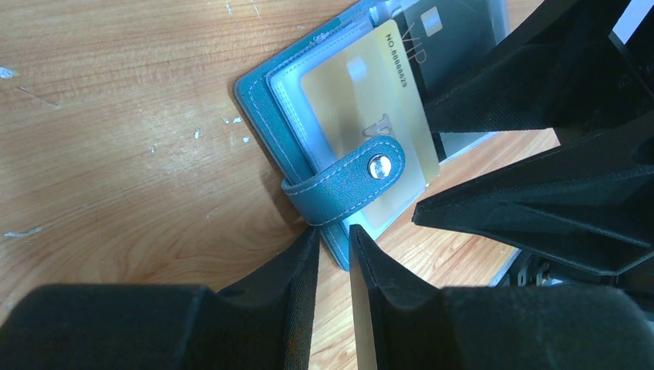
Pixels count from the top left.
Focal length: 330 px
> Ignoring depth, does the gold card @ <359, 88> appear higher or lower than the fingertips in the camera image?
higher
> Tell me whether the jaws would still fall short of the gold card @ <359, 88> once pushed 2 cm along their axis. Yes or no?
yes
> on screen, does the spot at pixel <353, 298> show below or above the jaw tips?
below
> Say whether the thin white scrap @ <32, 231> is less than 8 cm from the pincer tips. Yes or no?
no
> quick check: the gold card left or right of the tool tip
right
